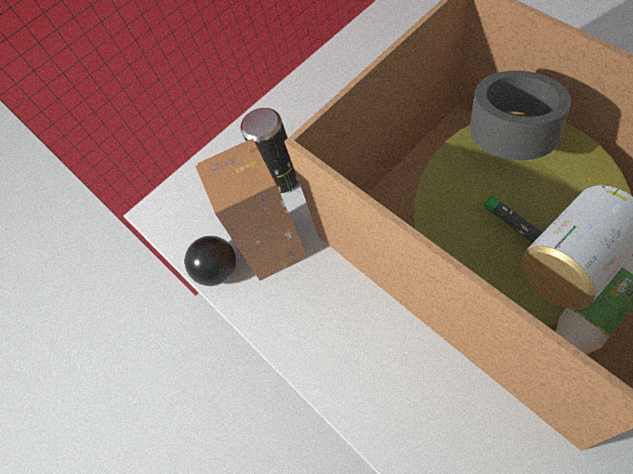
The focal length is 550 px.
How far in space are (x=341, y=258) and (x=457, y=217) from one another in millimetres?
171

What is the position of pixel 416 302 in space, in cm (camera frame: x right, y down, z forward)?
(11.6, 7.6, 63.9)

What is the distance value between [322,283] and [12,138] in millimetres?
1581

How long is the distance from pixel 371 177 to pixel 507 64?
22.4cm

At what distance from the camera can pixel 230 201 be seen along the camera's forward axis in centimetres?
58.3

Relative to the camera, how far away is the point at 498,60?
0.684 metres

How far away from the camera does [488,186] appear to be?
64.7cm

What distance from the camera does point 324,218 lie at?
0.668 m

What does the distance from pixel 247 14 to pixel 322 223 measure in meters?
0.543

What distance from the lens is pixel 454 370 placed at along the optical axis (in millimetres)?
651

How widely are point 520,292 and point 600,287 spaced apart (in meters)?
0.133

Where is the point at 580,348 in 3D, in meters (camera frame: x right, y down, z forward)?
(0.268, 0.113, 0.556)

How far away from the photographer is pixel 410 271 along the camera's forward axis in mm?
574

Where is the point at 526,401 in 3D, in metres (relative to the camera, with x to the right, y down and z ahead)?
(0.231, 0.182, 0.606)

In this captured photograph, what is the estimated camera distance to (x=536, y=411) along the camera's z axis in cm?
60.4

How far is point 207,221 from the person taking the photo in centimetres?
80.1

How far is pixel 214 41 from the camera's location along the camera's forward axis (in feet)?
3.336
